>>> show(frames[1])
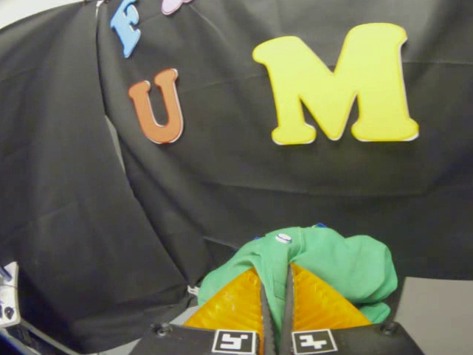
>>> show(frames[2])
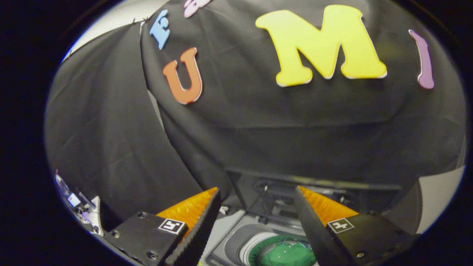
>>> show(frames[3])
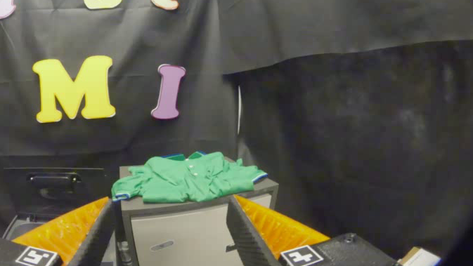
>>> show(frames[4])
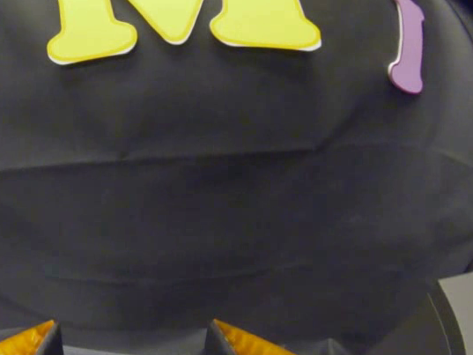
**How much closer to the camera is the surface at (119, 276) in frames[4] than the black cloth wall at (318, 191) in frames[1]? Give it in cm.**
19.8 centimetres

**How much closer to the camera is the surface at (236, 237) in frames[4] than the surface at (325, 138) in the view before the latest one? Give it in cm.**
28.1 centimetres

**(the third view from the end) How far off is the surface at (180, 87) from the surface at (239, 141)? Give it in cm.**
47.2 centimetres

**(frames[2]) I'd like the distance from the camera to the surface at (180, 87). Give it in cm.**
71.1 centimetres

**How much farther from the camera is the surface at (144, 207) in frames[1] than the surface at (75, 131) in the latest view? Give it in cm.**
86.3 centimetres

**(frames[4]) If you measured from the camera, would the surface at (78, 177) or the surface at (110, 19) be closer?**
The surface at (110, 19)

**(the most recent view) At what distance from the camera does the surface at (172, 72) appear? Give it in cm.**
31.7 centimetres

